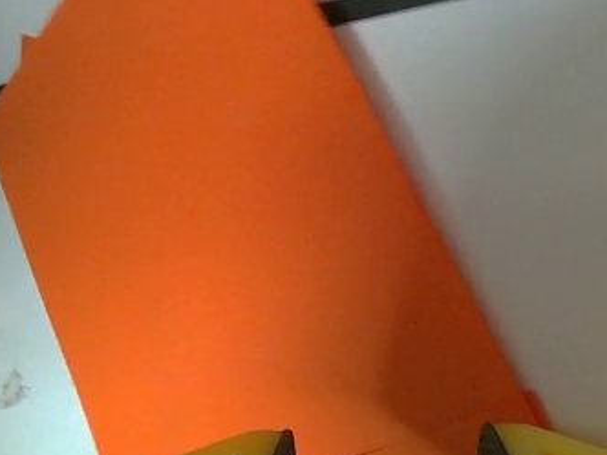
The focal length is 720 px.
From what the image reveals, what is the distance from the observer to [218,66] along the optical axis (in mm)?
119

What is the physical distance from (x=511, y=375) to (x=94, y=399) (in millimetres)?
97

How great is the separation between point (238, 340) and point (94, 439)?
0.181ft

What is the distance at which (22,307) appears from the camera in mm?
174

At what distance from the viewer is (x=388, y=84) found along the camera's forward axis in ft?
0.33

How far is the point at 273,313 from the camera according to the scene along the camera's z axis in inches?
4.66

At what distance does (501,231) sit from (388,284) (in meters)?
0.02

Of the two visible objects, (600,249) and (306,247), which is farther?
(306,247)

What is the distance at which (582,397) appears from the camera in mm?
88

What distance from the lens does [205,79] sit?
4.77 inches

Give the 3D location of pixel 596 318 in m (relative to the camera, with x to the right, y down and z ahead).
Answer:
(0.036, 0.011, 0.085)

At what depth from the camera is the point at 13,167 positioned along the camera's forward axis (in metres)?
0.17

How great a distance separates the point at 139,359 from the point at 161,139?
4.4 cm

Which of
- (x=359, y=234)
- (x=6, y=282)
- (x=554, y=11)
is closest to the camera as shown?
(x=554, y=11)

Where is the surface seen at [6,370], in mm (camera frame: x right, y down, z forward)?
(-71, 34, 183)

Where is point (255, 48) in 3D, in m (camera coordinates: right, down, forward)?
(-0.007, -0.028, 0.114)

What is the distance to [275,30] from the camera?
11.1 centimetres

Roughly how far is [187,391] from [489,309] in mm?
64

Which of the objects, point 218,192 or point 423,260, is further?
point 218,192

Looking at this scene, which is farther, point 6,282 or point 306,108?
point 6,282

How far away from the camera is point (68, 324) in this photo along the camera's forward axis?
0.525 ft

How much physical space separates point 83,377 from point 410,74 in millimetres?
101

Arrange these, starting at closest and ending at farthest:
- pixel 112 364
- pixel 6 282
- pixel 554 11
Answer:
pixel 554 11 → pixel 112 364 → pixel 6 282
